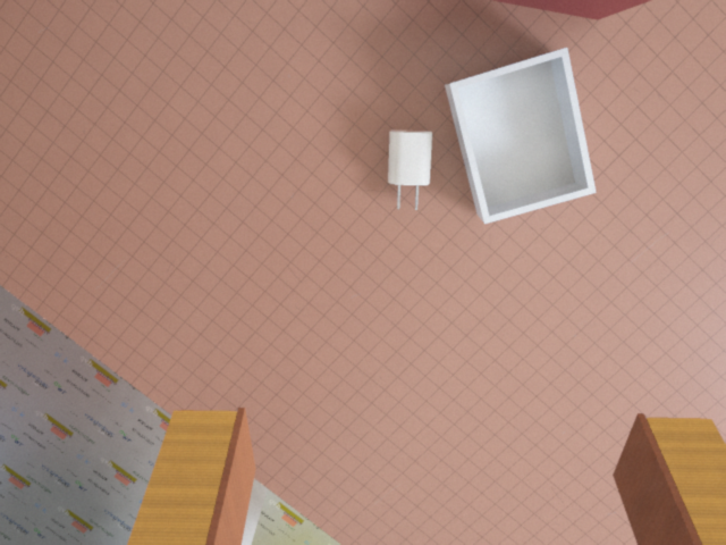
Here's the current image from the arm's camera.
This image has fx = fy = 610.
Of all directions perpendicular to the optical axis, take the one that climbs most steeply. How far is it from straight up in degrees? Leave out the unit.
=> 74
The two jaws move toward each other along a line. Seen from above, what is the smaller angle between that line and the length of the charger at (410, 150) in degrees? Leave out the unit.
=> 89
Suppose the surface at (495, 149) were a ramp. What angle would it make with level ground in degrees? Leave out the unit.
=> 0
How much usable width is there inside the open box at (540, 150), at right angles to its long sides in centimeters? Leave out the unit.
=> 7
